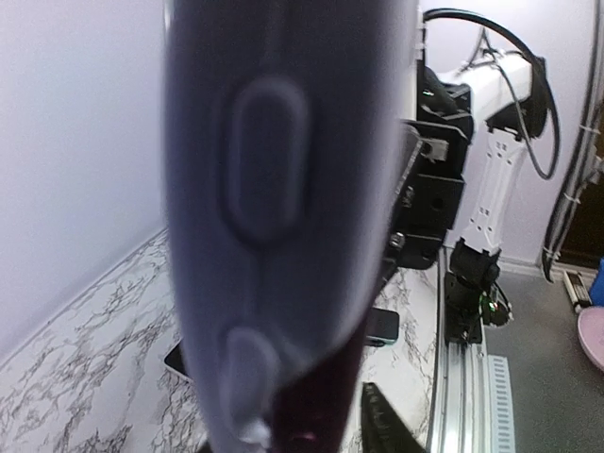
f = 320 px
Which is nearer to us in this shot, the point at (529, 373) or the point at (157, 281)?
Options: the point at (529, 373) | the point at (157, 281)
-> the point at (529, 373)
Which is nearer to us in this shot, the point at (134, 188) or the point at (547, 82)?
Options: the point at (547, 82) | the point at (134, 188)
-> the point at (547, 82)
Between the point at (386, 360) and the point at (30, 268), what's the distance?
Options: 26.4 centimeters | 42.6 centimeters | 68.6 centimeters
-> 68.6 centimeters
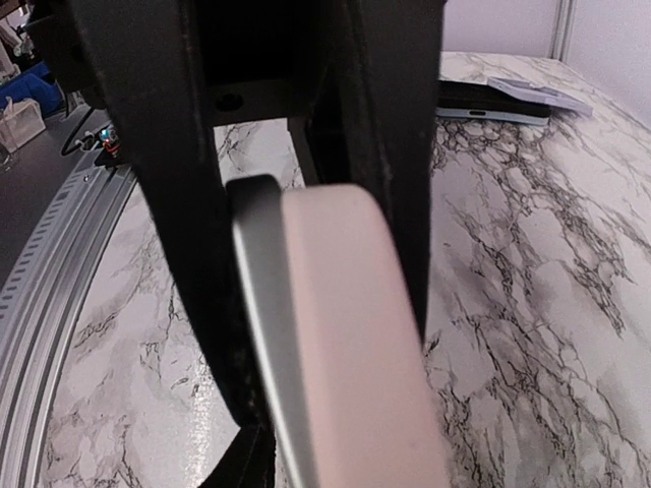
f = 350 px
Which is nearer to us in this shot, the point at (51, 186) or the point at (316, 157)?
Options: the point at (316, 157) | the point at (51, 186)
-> the point at (316, 157)
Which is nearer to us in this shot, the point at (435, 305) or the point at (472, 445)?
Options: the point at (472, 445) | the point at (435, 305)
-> the point at (472, 445)
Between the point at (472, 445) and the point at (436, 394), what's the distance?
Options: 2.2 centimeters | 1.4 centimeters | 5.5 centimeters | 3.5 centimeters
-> 3.5 centimeters
